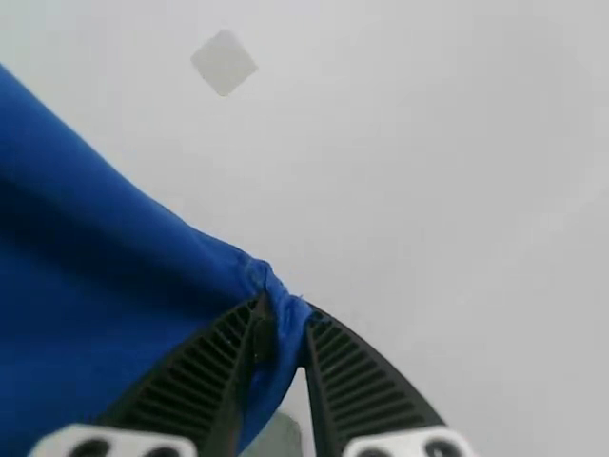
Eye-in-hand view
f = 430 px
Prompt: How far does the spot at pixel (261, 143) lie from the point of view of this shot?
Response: Roughly 52.2 cm from the viewpoint.

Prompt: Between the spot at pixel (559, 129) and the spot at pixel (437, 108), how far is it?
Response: roughly 14.2 cm

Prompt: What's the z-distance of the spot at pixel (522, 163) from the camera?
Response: 50.2 cm.

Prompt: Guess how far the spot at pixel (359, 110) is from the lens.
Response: That's 50.3 cm.

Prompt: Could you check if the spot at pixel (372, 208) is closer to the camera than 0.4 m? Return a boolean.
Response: False

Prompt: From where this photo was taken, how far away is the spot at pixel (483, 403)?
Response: Close to 57.2 cm.

